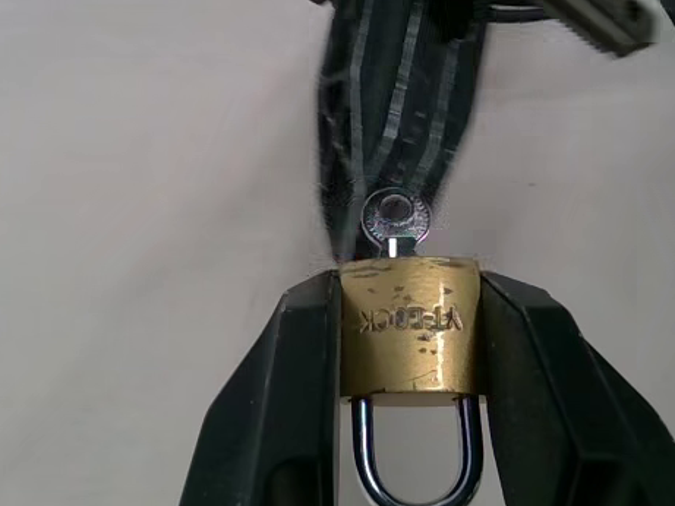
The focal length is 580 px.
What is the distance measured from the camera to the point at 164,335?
0.615 feet

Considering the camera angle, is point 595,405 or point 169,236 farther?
point 169,236

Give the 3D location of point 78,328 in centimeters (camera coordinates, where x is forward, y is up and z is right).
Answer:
(18.9, -2.5, -8.4)

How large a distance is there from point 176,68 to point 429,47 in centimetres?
18.0

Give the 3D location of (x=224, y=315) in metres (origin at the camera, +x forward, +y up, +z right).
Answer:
(0.192, -0.021, -0.037)

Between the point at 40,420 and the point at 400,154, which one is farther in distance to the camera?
the point at 40,420

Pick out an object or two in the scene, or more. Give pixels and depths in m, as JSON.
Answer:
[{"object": "brass padlock", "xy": [407, 328], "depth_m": 0.086}, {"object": "key", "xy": [393, 218], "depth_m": 0.103}]

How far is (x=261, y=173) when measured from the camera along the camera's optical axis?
224 millimetres

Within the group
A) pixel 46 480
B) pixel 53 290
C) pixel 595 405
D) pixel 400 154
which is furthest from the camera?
pixel 53 290

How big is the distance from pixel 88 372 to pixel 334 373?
0.14m

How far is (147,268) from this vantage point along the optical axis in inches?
7.95

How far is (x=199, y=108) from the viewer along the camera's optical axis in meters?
0.24

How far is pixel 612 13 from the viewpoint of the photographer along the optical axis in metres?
0.13

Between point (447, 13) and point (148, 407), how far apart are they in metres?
0.14

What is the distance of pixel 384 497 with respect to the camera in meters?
0.09

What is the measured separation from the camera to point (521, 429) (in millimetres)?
73

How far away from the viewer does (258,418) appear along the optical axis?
0.06 meters

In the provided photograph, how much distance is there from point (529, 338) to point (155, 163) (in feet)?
0.62
